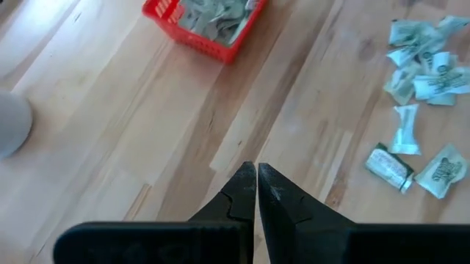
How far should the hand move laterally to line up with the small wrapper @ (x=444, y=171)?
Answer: For the small wrapper @ (x=444, y=171): 22.1 centimeters right.
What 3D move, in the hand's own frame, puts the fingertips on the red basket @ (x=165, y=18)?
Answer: It's 9.5 centimeters left, 8.8 centimeters up and 21.1 centimeters forward.
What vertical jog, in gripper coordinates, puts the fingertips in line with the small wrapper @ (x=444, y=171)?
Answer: The up/down offset of the small wrapper @ (x=444, y=171) from the tool axis, in the gripper frame, is 7.3 centimeters down.
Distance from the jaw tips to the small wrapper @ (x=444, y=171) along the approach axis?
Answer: 13.6 centimeters along the approach axis.
